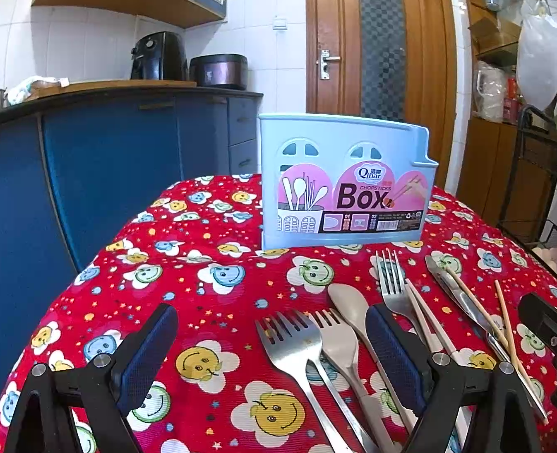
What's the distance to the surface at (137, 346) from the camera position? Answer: I'd say 2.8 in.
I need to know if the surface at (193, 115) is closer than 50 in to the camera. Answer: Yes
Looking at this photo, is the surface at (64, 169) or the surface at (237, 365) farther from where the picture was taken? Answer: That's the surface at (64, 169).
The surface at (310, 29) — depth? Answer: I'd estimate 43.2 in.
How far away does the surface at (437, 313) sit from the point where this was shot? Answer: 6.8 in.
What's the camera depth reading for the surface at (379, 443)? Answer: The camera is 3.4 in from the surface at (379, 443).
